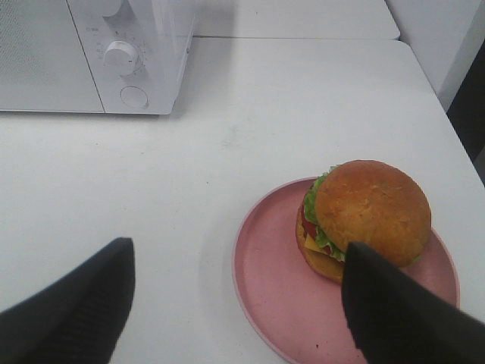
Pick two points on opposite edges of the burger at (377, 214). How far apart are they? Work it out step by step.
True size ≈ 12.1 cm
Edge pixels: (296, 234), (427, 202)
Size in pixels = √((427 - 296)² + (234 - 202)²) = 135 px
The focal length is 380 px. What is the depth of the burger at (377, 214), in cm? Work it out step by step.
Depth = focal length × true size / size in pixels = 380 × 12.1 / 135 = 34.1 cm
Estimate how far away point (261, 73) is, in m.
0.622
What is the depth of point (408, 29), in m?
0.692
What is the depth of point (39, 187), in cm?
46.2
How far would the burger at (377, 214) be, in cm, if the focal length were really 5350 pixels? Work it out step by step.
Depth = focal length × true size / size in pixels = 5350 × 12.1 / 135 = 479.5 cm
